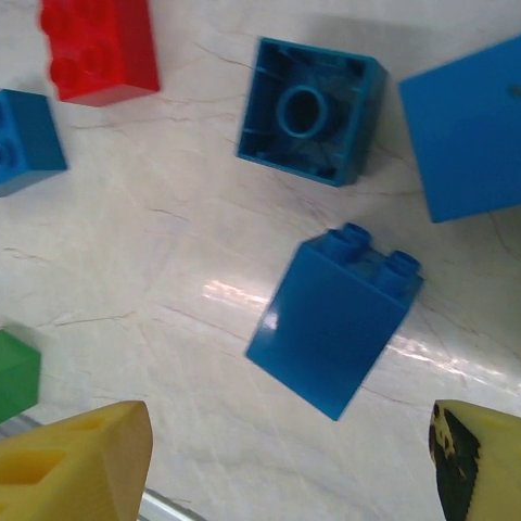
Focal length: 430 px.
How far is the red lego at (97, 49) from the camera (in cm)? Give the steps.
True span ≈ 3.4 cm
Opposite edges: (53, 55), (151, 42)
Apparent span = sqrt((151 - 53)^2 + (55 - 42)^2) = 99 px
Distance from the camera = focal length * true span / apparent span = 430 * 3.4 / 99 = 14.8 cm
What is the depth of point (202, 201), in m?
0.155
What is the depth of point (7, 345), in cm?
21.1
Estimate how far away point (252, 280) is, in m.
0.152
